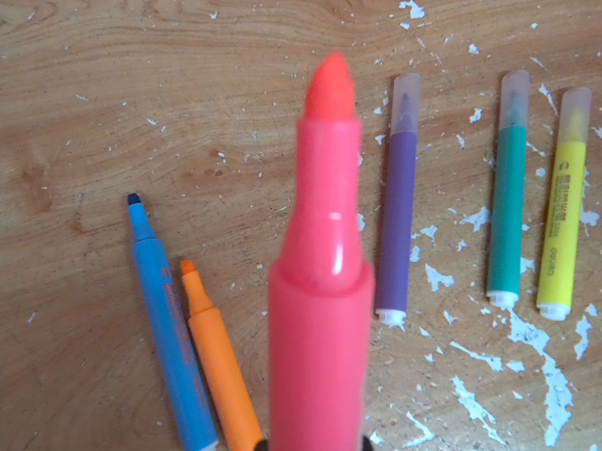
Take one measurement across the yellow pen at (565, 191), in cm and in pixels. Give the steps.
Physical size: about 13.4 cm
Endpoints: (552, 320), (576, 88)
Size in pixels = sqrt((576 - 552)^2 + (320 - 88)^2) = 233 px
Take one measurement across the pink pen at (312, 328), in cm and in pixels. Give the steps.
Physical size: about 1.5 cm
Endpoints: (268, 328), (369, 329)
Size in pixels = sqrt((369 - 268)^2 + (329 - 328)^2) = 101 px
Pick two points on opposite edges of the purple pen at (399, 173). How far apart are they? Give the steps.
Physical size: about 13.4 cm
Endpoints: (389, 325), (406, 74)
Size in pixels = sqrt((406 - 389)^2 + (325 - 74)^2) = 252 px
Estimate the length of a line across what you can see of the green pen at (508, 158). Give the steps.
Physical size: about 13.4 cm
Endpoints: (502, 306), (513, 71)
Size in pixels = sqrt((513 - 502)^2 + (306 - 71)^2) = 235 px
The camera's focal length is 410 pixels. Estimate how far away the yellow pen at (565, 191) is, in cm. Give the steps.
Distance from the camera = focal length * physical size / size in pixels = 410 * 13.4 / 233 = 23.6 cm
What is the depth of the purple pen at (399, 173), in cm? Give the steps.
Distance from the camera = focal length * physical size / size in pixels = 410 * 13.4 / 252 = 21.8 cm
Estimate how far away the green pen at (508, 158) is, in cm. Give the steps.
Distance from the camera = focal length * physical size / size in pixels = 410 * 13.4 / 235 = 23.4 cm
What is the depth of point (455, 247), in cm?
22.7
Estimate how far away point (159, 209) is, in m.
0.21
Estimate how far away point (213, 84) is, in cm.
23.5
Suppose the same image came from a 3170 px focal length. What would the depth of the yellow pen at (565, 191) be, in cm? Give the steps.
Distance from the camera = focal length * physical size / size in pixels = 3170 * 13.4 / 233 = 182.3 cm
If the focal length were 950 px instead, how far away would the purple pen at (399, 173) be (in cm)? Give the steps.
Distance from the camera = focal length * physical size / size in pixels = 950 * 13.4 / 252 = 50.5 cm
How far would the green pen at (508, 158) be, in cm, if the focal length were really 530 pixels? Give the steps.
Distance from the camera = focal length * physical size / size in pixels = 530 * 13.4 / 235 = 30.2 cm
